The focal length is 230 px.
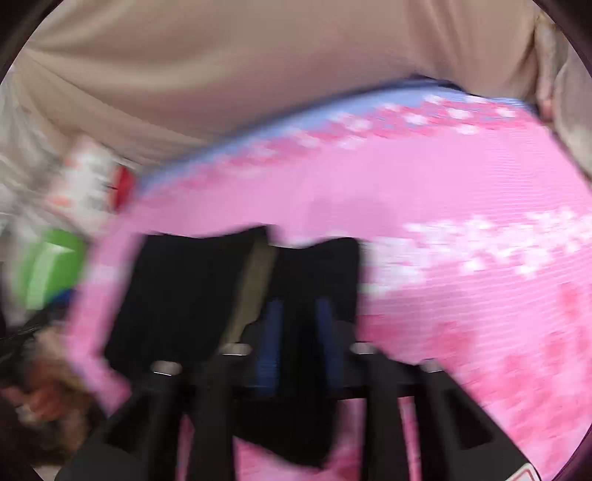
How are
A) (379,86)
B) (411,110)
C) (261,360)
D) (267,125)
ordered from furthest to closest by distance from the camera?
(267,125), (379,86), (411,110), (261,360)

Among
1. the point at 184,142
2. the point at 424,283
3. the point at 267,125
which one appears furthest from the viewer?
the point at 184,142

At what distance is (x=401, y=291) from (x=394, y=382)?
0.129 meters

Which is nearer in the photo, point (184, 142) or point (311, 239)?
point (311, 239)

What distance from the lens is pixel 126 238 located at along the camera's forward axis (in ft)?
1.665

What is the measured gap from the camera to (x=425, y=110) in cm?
30.6

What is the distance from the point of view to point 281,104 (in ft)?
1.510

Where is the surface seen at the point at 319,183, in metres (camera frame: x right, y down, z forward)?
(0.030, -0.086, 0.293)

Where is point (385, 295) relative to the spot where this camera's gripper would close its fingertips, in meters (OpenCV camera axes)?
(0.071, 0.002, 0.046)

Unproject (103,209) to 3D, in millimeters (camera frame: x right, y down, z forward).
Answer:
(-742, -152, 638)

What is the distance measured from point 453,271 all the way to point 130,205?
0.954 metres

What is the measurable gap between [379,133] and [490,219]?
223mm

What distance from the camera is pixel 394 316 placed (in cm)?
16.2

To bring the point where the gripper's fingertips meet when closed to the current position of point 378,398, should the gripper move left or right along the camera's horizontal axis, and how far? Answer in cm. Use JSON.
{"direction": "right", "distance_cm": 2.1}

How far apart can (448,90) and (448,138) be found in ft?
0.653

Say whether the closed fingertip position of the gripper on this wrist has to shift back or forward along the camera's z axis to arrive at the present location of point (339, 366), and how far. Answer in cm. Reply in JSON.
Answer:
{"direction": "back", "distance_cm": 6.3}

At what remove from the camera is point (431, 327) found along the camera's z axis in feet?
0.471

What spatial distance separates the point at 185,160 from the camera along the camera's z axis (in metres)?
0.658

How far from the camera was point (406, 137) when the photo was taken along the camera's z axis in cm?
28.5

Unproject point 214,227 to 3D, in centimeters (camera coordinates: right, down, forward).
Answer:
(-12.5, -3.2, 33.3)

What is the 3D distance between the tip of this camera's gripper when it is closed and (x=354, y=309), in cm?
5.4

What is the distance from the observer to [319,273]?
17.7cm

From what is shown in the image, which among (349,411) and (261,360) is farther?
(349,411)

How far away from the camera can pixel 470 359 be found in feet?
0.374

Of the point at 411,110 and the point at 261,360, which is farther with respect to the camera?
the point at 411,110

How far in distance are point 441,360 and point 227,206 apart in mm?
348

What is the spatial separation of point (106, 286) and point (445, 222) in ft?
2.138
